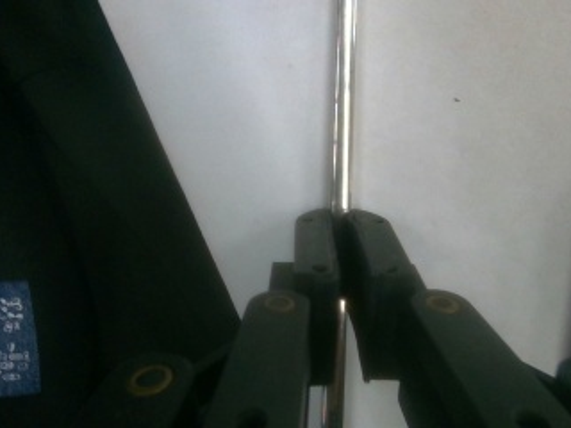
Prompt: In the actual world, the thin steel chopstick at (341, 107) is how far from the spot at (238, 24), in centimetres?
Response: Around 3.4 cm

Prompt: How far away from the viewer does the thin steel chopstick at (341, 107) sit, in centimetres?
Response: Around 10.1 cm

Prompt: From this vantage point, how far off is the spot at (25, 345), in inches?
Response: Around 6.4 in

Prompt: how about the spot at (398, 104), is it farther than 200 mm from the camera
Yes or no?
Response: No

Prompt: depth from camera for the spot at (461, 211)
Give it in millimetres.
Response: Around 104 mm

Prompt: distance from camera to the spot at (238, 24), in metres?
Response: Around 0.100 m

